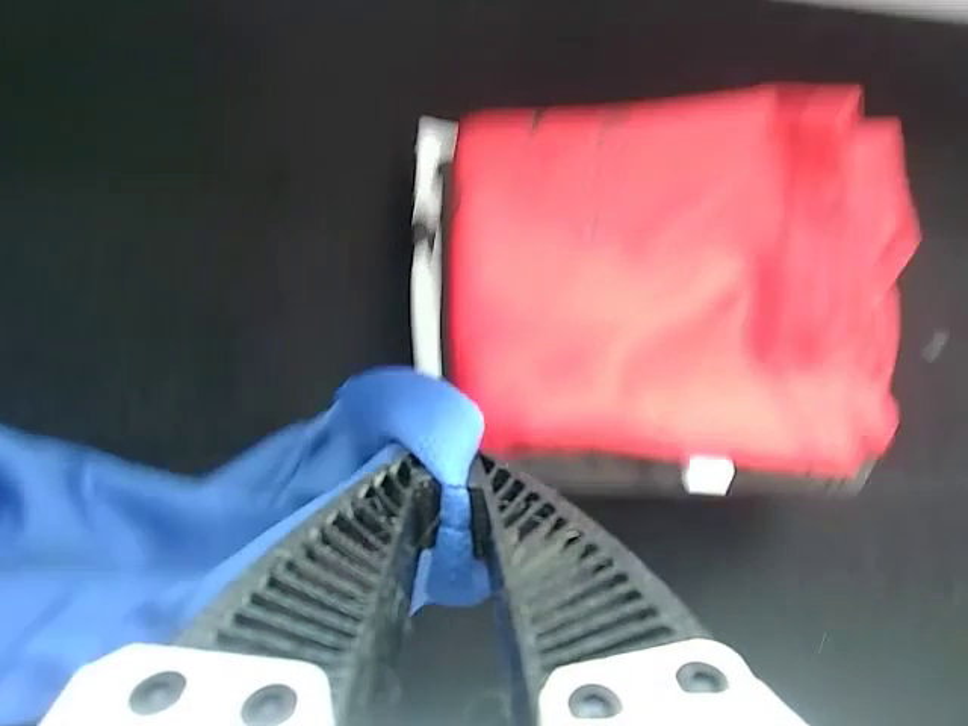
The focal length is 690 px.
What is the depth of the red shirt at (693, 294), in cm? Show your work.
Actual size ≈ 19.3 cm
Edge pixels: (411, 320), (900, 276)
Apparent size = sqrt((900 - 411)^2 + (320 - 276)^2) = 491 px
Depth = focal length * actual size / apparent size = 690 * 19.3 / 491 = 27.1 cm
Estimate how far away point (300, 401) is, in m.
0.291
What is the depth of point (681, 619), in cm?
8.5
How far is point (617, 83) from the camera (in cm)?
36.2
